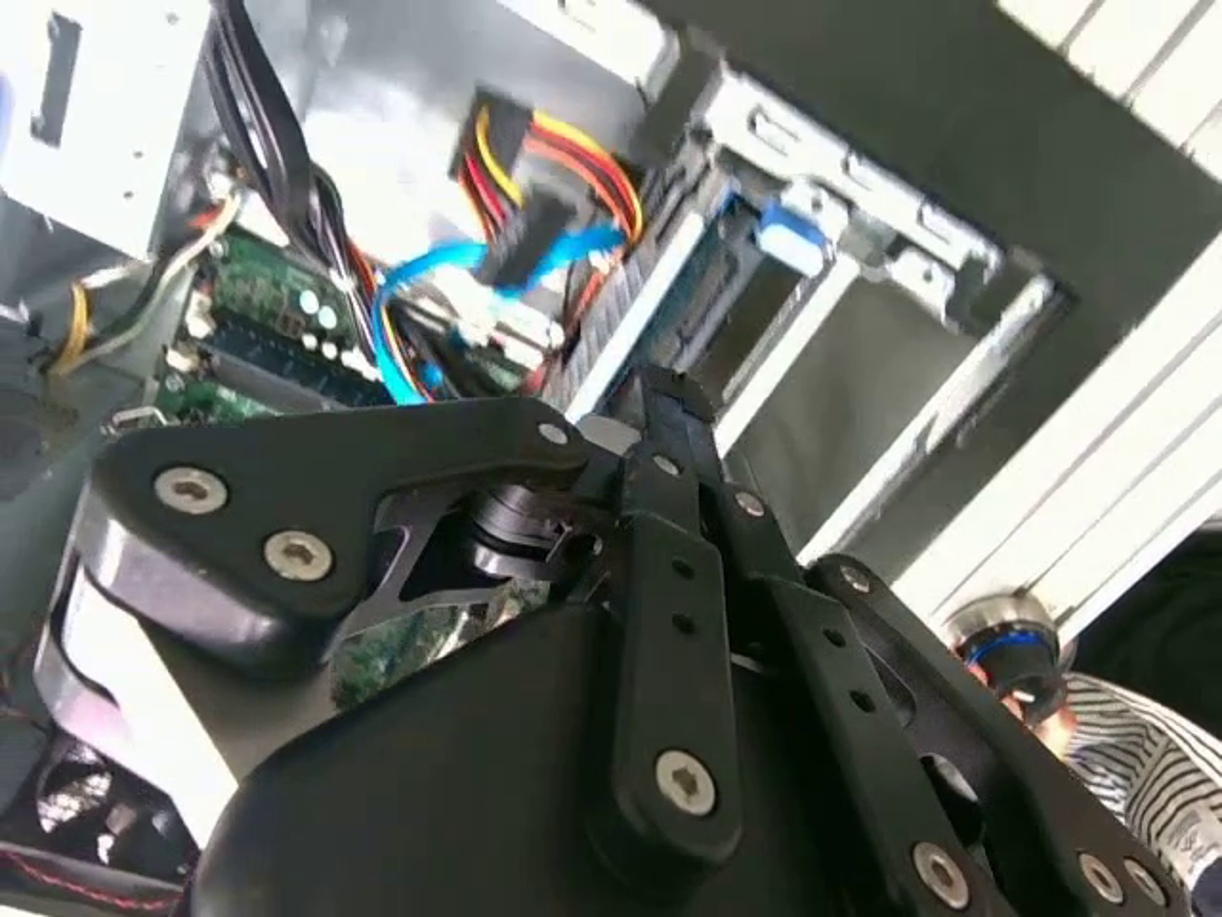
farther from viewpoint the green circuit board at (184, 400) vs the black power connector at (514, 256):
The green circuit board
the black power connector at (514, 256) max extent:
2.3 centimetres
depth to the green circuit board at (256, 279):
32.9 centimetres
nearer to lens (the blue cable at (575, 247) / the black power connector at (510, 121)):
The black power connector
